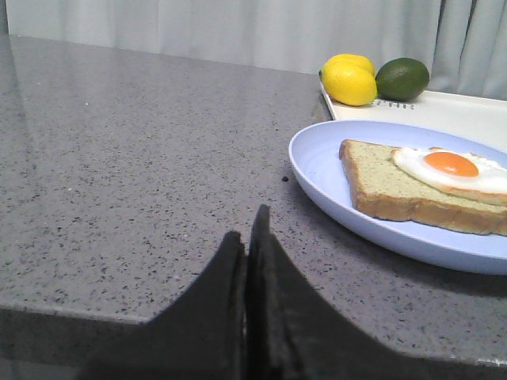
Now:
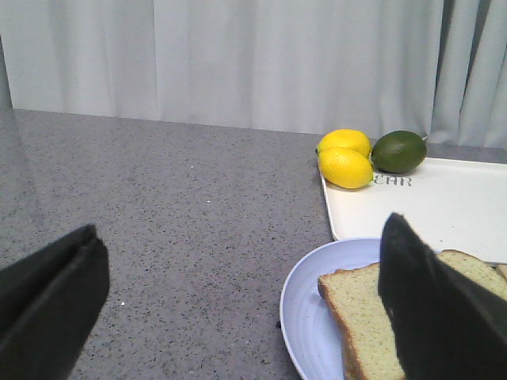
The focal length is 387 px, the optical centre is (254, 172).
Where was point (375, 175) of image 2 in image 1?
[377, 100]
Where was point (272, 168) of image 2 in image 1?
[274, 90]
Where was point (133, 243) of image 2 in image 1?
[133, 121]
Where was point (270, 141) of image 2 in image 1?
[271, 75]
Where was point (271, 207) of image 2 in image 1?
[274, 111]
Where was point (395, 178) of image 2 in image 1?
[398, 104]
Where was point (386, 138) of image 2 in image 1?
[390, 63]
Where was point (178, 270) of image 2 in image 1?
[180, 140]
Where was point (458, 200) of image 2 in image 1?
[460, 121]
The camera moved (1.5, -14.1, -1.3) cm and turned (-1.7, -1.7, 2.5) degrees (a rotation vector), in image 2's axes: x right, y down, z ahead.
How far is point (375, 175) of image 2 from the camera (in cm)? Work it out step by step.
Same point in image 1: (377, 100)
Lens distortion: small
Without the rotation = (377, 100) rotated by (1.7, 1.7, -2.5) degrees = (387, 82)
Parallax in y = 82 - 175 = -93 px
Pixels from centre = 82 - 172 = -90 px
Depth = (focal length * move down - pixels from centre * move ahead) / parallax = (387 * (-14.1) - (-90) * (-1.3)) / (-93) = (-5456.7 - 117) / (-93) = -5573.7 / (-93) = 59.9 cm
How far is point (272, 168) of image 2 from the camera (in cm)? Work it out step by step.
Same point in image 1: (274, 90)
Lens distortion: small
Without the rotation = (274, 90) rotated by (1.7, 1.7, -2.5) degrees = (282, 77)
Parallax in y = 77 - 168 = -91 px
Pixels from centre = 77 - 172 = -95 px
Depth = (focal length * move down - pixels from centre * move ahead) / parallax = (387 * (-14.1) - (-95) * (-1.3)) / (-91) = (-5456.7 - 123.5) / (-91) = -5580.2 / (-91) = 61.3 cm
